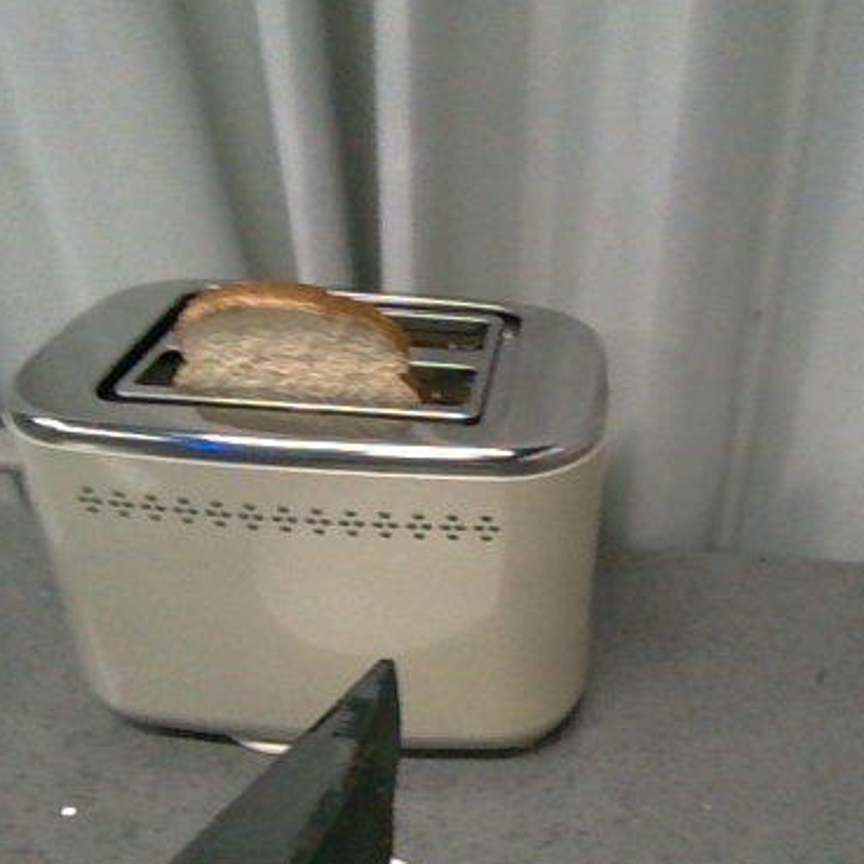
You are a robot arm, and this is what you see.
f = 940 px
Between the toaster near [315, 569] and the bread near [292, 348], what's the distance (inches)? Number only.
3.6
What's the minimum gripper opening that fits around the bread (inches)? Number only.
1.8
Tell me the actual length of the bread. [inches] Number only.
3.8
